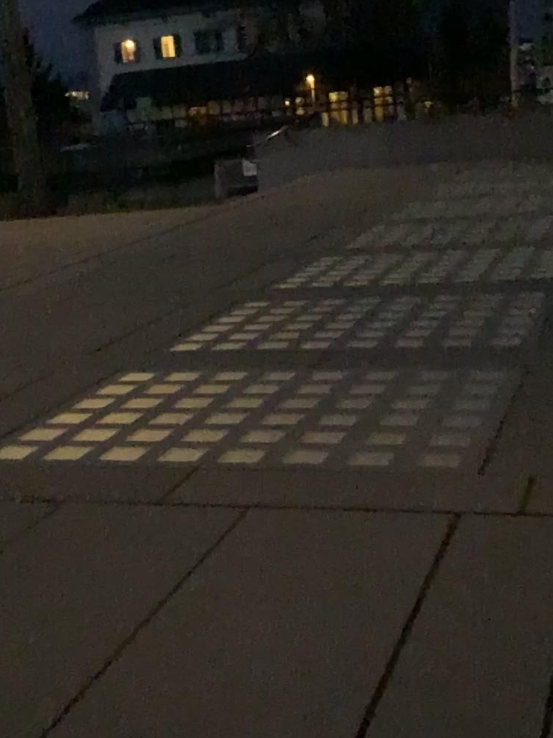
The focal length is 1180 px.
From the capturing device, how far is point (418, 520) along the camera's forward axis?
3919mm

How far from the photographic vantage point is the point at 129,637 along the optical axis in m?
3.25

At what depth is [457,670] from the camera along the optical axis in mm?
2894

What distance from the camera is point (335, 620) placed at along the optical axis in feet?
10.7

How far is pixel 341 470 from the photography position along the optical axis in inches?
177
